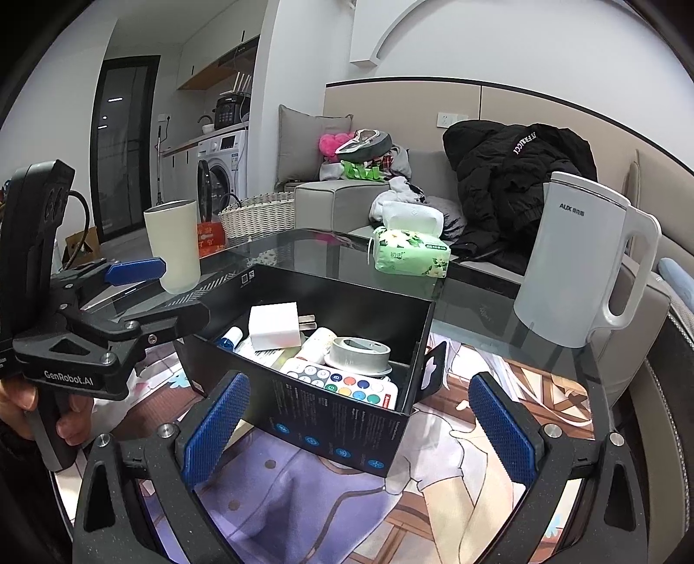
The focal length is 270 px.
farther target (the charger, the box)	charger
breadth of the charger (centimeters)	4.2
the wicker basket distance from viewpoint (centimeters)	109.1
